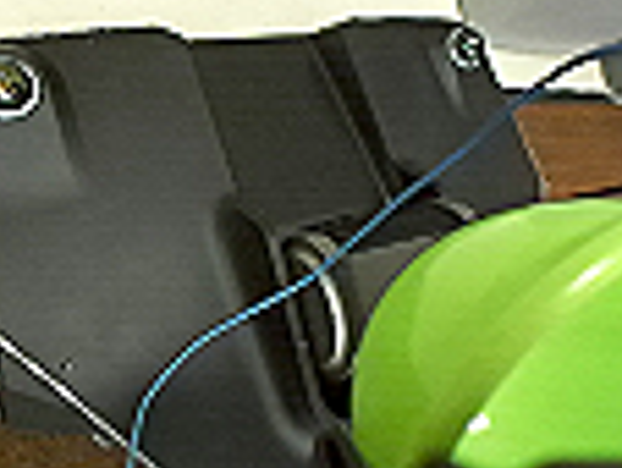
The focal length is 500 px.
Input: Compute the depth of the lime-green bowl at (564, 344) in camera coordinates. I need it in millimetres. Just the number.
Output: 160
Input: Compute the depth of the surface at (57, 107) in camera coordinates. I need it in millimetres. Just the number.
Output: 423
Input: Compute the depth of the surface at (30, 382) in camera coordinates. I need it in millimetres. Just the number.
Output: 369
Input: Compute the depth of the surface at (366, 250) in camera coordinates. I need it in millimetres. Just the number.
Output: 379
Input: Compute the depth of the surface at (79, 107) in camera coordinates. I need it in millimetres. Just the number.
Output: 432
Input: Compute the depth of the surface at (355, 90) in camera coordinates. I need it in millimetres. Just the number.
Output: 594
